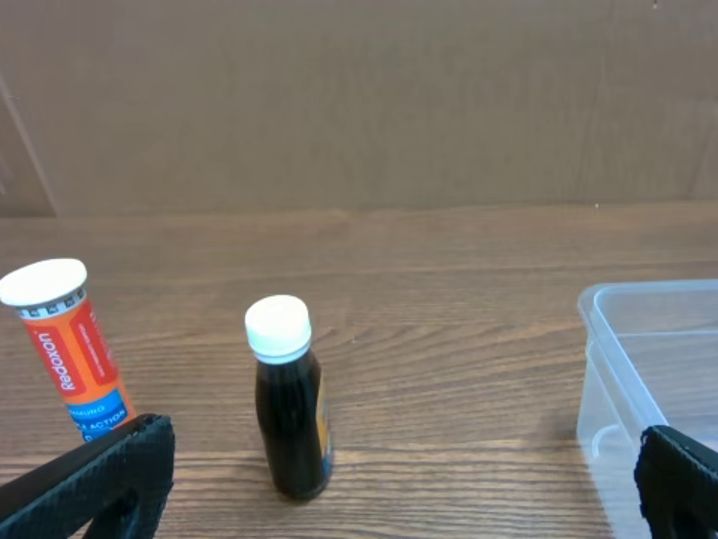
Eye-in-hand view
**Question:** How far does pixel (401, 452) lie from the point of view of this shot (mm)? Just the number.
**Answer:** 293

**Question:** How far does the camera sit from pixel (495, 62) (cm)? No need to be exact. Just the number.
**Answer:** 52

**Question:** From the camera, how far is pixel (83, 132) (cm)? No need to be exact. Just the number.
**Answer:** 61

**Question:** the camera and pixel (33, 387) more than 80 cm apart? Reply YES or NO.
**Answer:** NO

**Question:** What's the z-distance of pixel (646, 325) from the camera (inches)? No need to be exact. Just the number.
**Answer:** 10

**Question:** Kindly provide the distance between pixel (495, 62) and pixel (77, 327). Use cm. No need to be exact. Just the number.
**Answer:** 47

